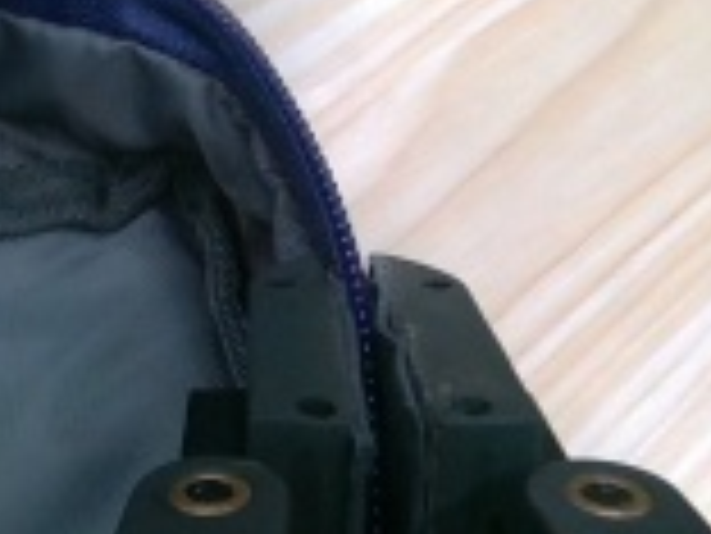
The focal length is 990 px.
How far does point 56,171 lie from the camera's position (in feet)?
0.496

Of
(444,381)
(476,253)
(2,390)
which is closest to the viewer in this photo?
(444,381)

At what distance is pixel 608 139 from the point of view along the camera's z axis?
0.176m

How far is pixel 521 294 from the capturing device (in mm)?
158

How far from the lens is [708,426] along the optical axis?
0.153 meters

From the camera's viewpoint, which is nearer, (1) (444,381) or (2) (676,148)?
(1) (444,381)

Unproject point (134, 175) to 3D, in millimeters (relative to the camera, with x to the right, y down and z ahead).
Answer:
(-35, -14, 153)

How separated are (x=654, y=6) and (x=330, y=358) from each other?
133 mm

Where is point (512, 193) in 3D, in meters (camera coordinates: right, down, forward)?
(0.026, -0.012, 0.167)

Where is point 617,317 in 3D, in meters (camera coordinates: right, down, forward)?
(0.041, 0.008, 0.159)

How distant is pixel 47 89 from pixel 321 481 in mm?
91

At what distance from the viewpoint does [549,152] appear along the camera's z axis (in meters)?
0.173

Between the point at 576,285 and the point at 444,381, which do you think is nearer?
the point at 444,381

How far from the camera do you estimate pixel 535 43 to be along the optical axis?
0.605 ft

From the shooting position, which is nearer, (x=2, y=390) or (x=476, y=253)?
(x=2, y=390)

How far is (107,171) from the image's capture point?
0.501 ft

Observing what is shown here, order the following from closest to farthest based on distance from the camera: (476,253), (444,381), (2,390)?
(444,381)
(2,390)
(476,253)

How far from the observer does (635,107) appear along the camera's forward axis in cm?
18.1

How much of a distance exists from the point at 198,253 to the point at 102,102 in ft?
0.087

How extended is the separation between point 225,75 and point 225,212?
0.069 ft

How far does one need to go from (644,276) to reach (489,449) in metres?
0.093

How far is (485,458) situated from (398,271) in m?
0.038

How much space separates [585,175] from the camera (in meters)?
0.172
